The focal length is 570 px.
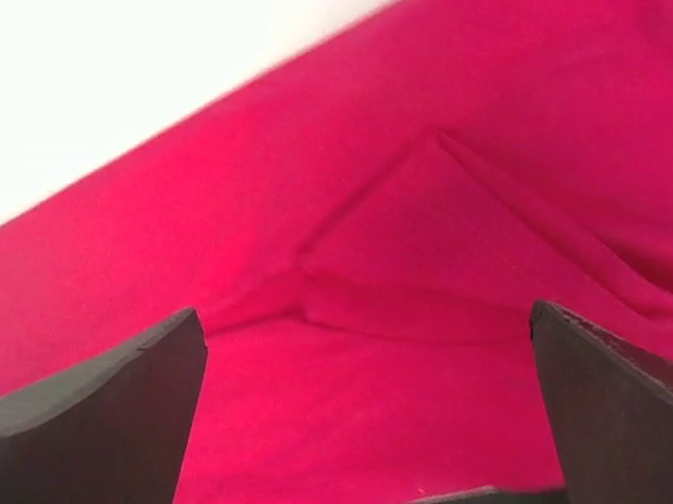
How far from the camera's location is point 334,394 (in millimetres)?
311

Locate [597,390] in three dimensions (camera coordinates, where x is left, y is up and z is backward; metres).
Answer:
(-0.049, -0.026, -0.102)

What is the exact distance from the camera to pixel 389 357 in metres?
0.296

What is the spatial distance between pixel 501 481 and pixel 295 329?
0.436 ft

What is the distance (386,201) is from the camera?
0.277 metres

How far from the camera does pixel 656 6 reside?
0.219m

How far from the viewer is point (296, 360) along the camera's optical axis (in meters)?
0.316

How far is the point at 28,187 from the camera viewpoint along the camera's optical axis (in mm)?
375

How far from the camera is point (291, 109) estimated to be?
0.944 ft

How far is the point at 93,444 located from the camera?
0.300ft

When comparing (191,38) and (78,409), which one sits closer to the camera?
(78,409)

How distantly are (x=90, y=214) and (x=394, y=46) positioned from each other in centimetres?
21.6

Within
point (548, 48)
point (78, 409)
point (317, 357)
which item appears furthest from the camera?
point (317, 357)

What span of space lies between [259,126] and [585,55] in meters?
0.162

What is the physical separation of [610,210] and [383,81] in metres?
0.119

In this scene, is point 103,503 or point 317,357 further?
point 317,357

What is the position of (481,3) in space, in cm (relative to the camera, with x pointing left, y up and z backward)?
(-6.4, 11.0, -24.2)

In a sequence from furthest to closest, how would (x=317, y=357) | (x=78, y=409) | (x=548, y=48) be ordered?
(x=317, y=357) → (x=548, y=48) → (x=78, y=409)

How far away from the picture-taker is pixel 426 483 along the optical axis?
0.950ft

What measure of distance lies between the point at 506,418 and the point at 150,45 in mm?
282

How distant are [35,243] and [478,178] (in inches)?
11.45

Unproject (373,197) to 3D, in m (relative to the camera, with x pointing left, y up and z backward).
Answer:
(-0.019, 0.027, -0.278)

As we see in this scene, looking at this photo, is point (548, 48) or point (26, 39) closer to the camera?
point (548, 48)
